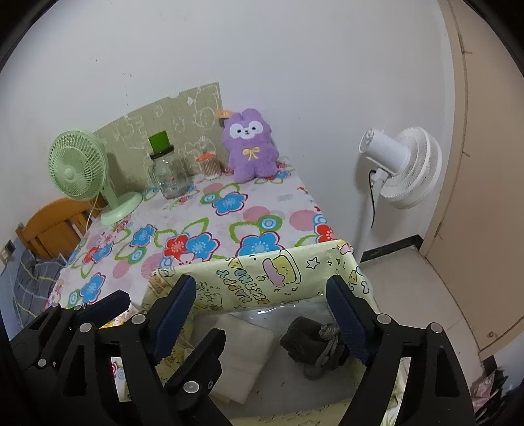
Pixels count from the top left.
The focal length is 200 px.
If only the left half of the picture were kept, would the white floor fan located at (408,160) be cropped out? Yes.
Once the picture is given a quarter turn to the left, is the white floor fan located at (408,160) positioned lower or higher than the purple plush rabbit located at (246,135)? Higher.
